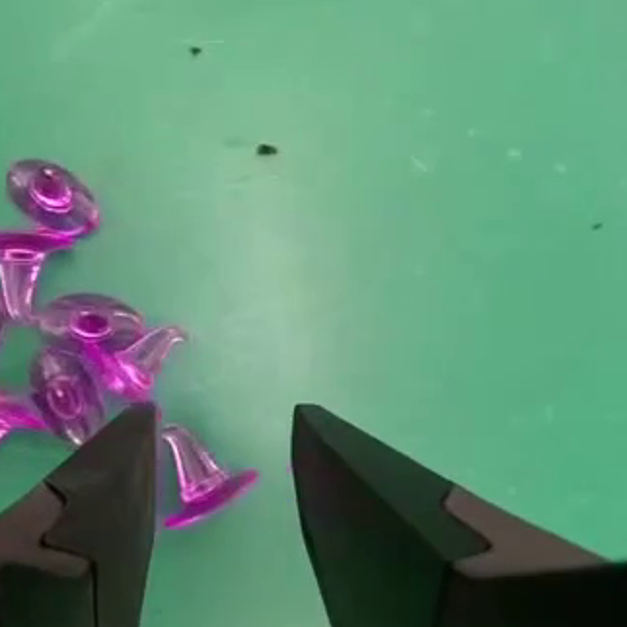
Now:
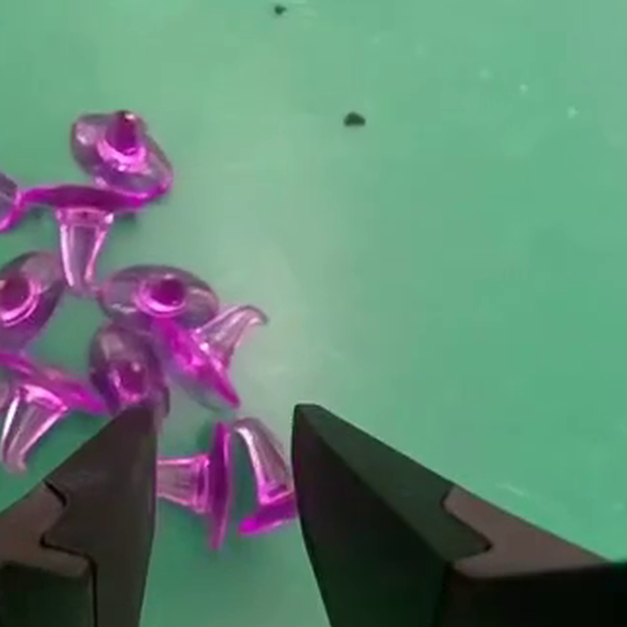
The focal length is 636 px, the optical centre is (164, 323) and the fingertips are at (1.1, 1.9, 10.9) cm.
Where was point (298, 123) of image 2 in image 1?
[214, 156]
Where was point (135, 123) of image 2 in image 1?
[60, 174]
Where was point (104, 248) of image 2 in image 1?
[39, 281]
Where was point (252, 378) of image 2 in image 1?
[182, 390]
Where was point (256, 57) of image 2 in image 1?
[173, 97]
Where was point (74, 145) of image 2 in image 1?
[10, 188]
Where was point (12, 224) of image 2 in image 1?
out of view
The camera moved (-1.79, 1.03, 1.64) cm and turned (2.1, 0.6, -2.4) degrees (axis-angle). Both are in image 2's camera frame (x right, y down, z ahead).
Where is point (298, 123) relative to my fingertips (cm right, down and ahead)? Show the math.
Match in image 1: (214, 156)
Lens distortion: small
Without the rotation = (214, 156) rotated by (-2.1, -0.6, 2.4) degrees = (213, 183)
Disparity in x = 213 - 298 = -85 px
Pixels from centre = 213 - 164 = 49 px
Depth = (focal length × move right - pixels from centre × move ahead) / disparity = (636 × (-1.79) - 49 × 1.64) / (-85) = (-1138.44 - 80.36) / (-85) = -1218.8 / (-85) = 14.3 cm
Right of the camera = (x - centre x) × depth / focal length = (298 - 164) × 14.3 / 636 = 3.0 cm
Down from the camera = (y - centre y) × depth / focal length = (123 - 323) × 14.3 / 636 = -4.5 cm
Offset = (right, down, depth) - fingertips = (3.0, -4.5, 14.3) - (1.1, 1.9, 10.9) = (1.9, -6.4, 3.4) cm
Would closing now pinch that exact spot? no
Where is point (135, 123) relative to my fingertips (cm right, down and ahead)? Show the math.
Match in image 1: (60, 174)
Lens distortion: small
Without the rotation = (60, 174) rotated by (-2.1, -0.6, 2.4) degrees = (60, 194)
Disparity in x = 60 - 135 = -75 px
Pixels from centre = 60 - 164 = -104 px
Depth = (focal length × move right - pixels from centre × move ahead) / disparity = (636 × (-1.79) - (-104) × 1.64) / (-75) = (-1138.44 - (-170.56)) / (-75) = -967.88 / (-75) = 12.9 cm
Right of the camera = (x - centre x) × depth / focal length = (135 - 164) × 12.9 / 636 = -0.6 cm
Down from the camera = (y - centre y) × depth / focal length = (123 - 323) × 12.9 / 636 = -4.1 cm
Offset = (right, down, depth) - fingertips = (-0.6, -4.1, 12.9) - (1.1, 1.9, 10.9) = (-1.7, -6.0, 2.0) cm
Would closing now pinch that exact spot? no
